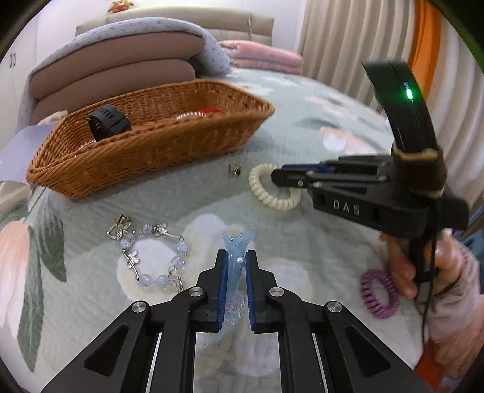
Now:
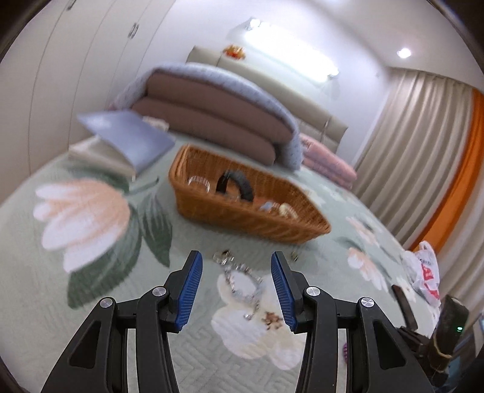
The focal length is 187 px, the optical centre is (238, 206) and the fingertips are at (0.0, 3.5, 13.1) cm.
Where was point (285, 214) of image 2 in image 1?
[190, 118]
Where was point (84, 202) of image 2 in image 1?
[4, 256]
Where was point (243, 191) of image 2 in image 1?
[105, 126]
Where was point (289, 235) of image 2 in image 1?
[215, 143]
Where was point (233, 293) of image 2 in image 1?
[139, 281]
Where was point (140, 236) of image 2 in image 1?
[38, 259]
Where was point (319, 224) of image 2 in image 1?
[256, 108]
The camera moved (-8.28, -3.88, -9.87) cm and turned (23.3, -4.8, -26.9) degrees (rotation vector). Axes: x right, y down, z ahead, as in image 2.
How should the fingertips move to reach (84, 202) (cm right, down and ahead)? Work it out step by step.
Match in image 1: (4, 256)
Lens distortion: too large to triangulate
Estimated depth ~ 19.3 cm
Right of the camera ~ -21.1 cm
Down from the camera ~ -0.6 cm
From the fingertips = (right, down, depth) - fingertips = (-21.1, -0.6, 19.3) - (0.0, 3.5, 13.1) = (-21.1, -4.1, 6.2) cm
Between the fingers? no
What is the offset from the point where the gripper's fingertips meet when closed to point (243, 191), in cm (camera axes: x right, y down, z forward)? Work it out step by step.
Match in image 1: (105, 126)
Lens distortion: too large to triangulate
Estimated depth ~ 26.4 cm
Right of the camera = (x - centre x) * depth / focal length = (243 - 238) * 26.4 / 187 = 0.7 cm
Down from the camera = (y - centre y) * depth / focal length = (191 - 206) * 26.4 / 187 = -2.1 cm
From the fingertips = (right, down, depth) - fingertips = (0.7, -2.1, 26.4) - (0.0, 3.5, 13.1) = (0.7, -5.6, 13.3) cm
Between the fingers? no
